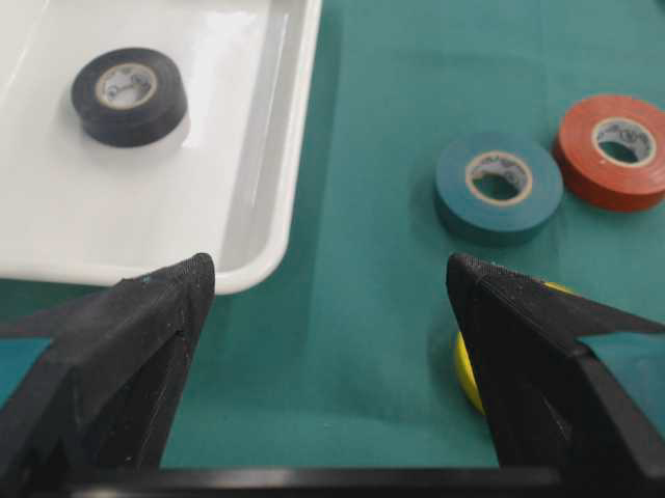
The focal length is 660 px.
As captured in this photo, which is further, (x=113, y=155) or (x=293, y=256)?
(x=113, y=155)

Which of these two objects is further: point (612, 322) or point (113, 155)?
point (113, 155)

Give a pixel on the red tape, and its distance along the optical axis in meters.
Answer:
[613,150], 0.401 meters

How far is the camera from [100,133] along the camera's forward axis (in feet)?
1.30

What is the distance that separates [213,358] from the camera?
1.101 feet

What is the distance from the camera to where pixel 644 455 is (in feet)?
0.28

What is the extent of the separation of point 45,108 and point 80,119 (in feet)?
0.09

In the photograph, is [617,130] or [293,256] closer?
[293,256]

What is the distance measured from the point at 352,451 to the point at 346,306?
0.07m

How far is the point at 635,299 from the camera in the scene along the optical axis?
0.35 m

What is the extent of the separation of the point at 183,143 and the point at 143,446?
302mm

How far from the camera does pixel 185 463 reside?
0.31 metres

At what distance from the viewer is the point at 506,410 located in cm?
13.1

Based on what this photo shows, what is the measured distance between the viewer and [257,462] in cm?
31.0

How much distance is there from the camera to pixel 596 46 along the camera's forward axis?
0.45 metres

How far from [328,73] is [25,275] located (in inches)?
8.99

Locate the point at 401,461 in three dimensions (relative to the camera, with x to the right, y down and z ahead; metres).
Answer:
(0.037, 0.102, 0.310)

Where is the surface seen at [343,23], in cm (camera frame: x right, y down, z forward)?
(1.5, -15.4, 46.1)
